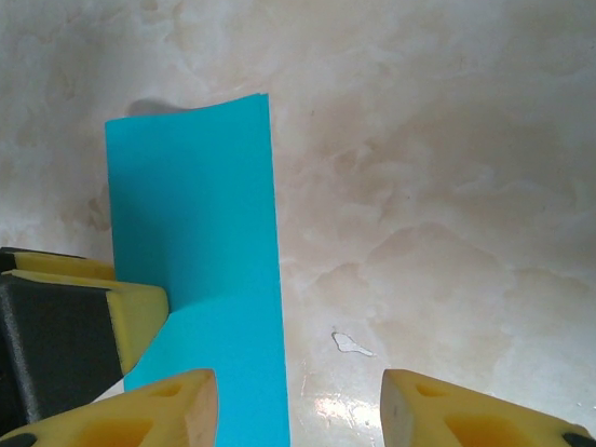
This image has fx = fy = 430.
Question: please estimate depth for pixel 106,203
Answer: It's about 0.244 m away.

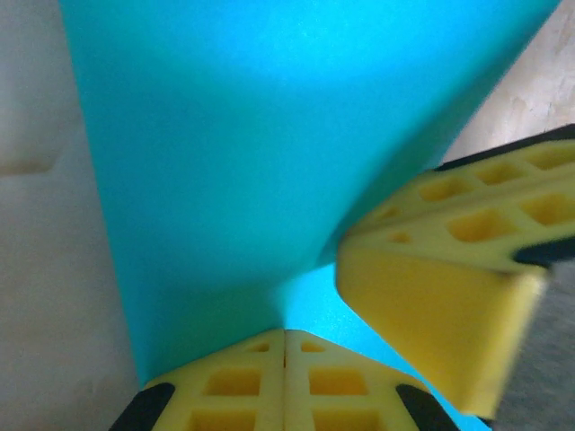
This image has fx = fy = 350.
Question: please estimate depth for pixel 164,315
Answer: It's about 0.068 m away.

